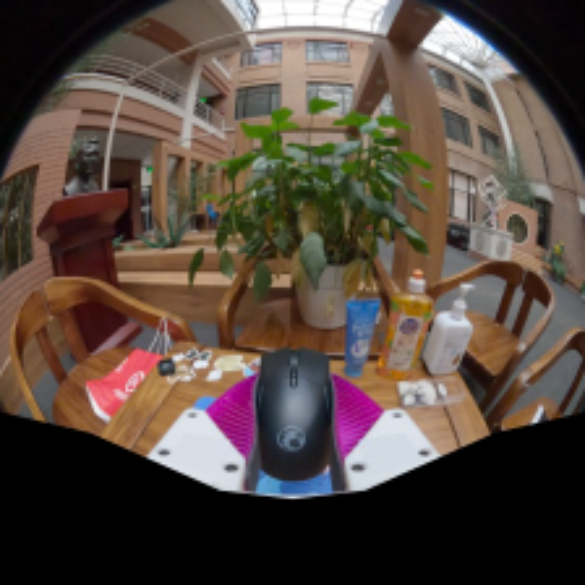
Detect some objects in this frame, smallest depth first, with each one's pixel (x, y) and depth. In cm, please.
clear plastic bag: [421, 393]; 34.8 cm
orange liquid bottle: [411, 314]; 35.7 cm
white pump bottle: [445, 348]; 37.2 cm
blue tube: [361, 314]; 38.8 cm
small black box: [165, 366]; 40.6 cm
wooden chair: [278, 322]; 95.0 cm

